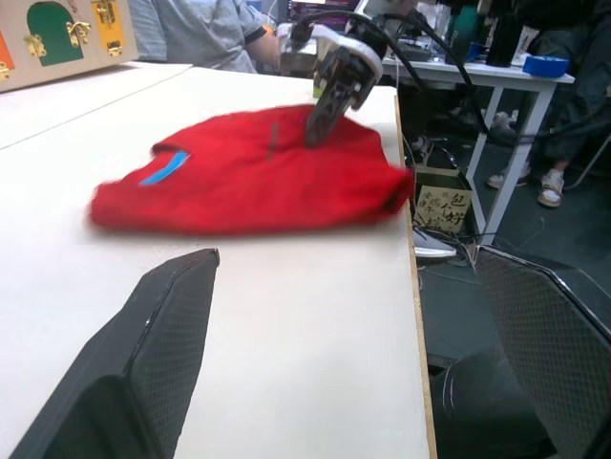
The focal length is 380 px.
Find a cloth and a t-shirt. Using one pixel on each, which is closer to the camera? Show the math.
Cloth: at (239, 172), depth ~ 31.4 cm
T-shirt: at (198, 32), depth ~ 90.0 cm
Comparison: 31.4 < 90.0
Closer: cloth
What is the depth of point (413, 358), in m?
0.184
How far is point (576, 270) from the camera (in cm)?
7.3
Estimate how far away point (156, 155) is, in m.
0.353
